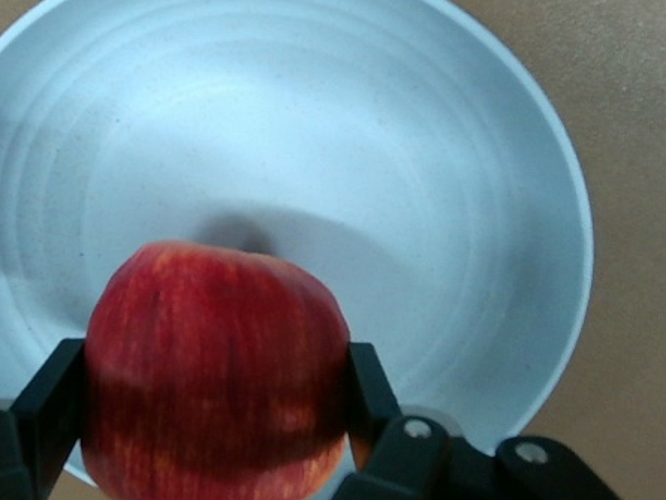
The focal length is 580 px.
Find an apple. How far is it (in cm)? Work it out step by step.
Pixel: (216, 348)
Edges: (87, 375), (343, 386)
Span in pixels = √((343 - 87)² + (386 - 375)²) = 256 px
Actual span ≈ 6.1 cm
Distance from the camera = focal length · actual span / span in pixels = 580 · 6.1 / 256 = 13.8 cm
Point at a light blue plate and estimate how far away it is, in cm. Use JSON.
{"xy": [286, 101], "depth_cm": 17.6}
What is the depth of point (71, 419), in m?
0.139
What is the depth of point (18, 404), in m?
0.120
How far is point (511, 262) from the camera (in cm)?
18.0
